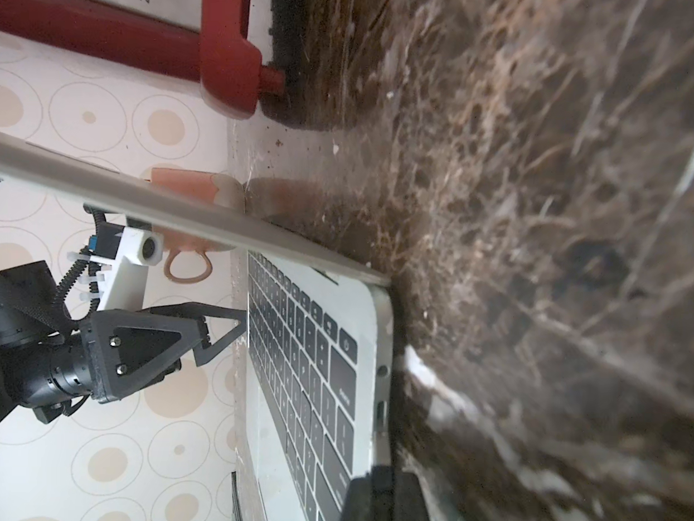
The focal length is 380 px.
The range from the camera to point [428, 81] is 0.10 metres.
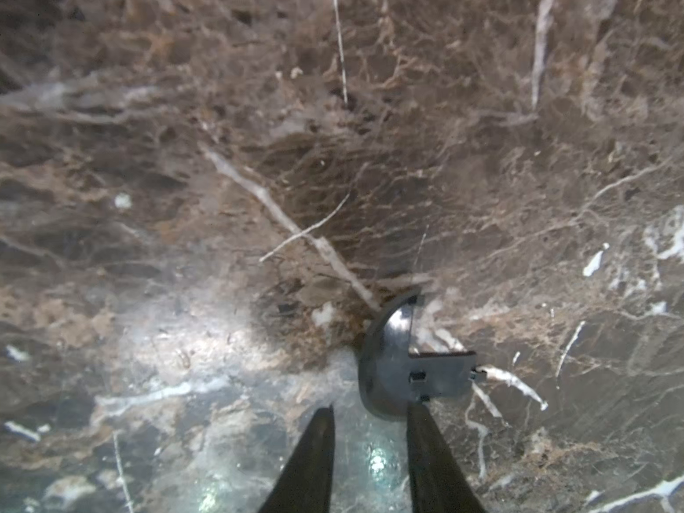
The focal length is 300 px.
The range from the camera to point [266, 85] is 0.09 metres.
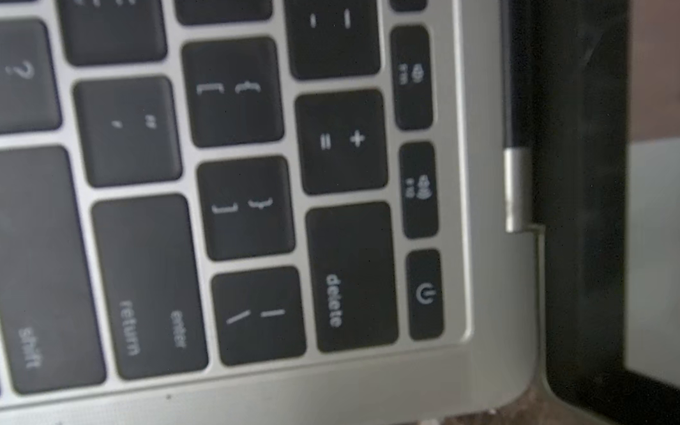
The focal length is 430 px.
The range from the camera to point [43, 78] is 0.07 metres.
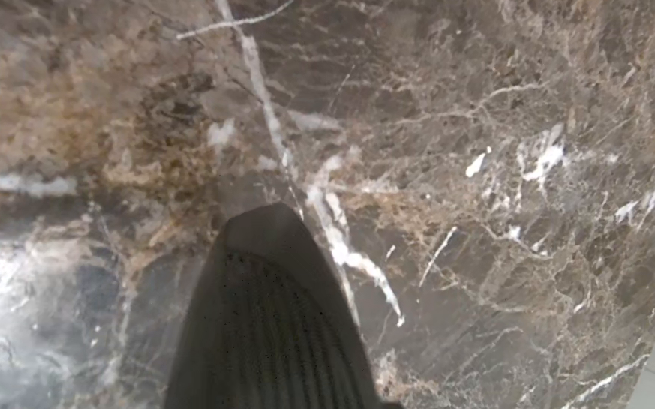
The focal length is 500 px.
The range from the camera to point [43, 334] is 0.13 metres.
